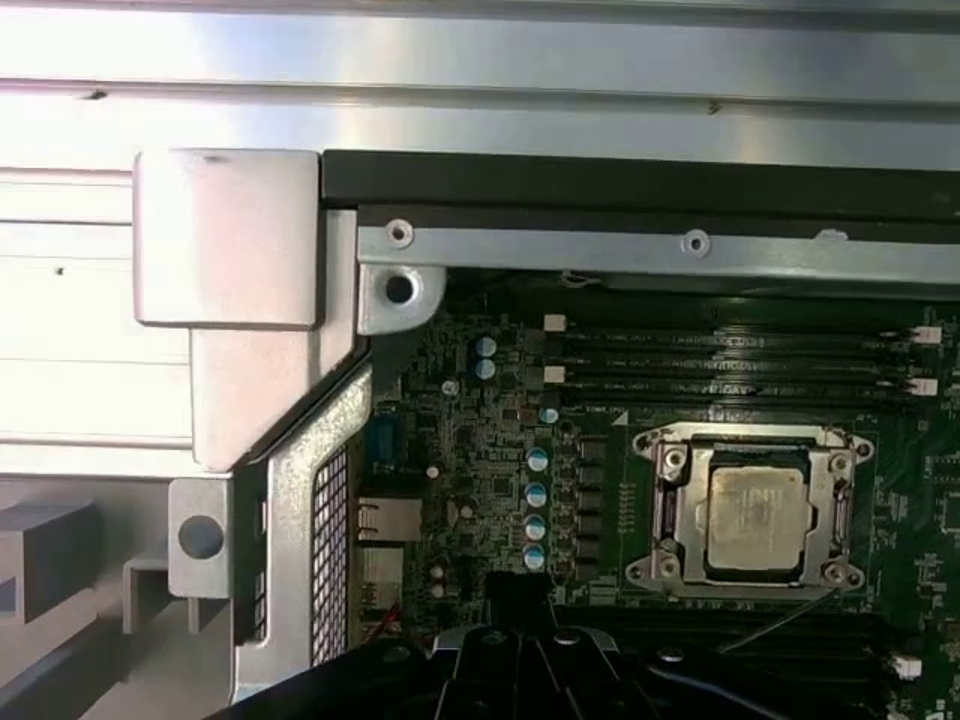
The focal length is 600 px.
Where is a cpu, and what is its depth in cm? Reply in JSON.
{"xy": [753, 515], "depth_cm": 24.4}
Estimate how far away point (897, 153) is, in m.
0.272
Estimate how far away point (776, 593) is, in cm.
25.3
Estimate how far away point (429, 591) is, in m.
0.243
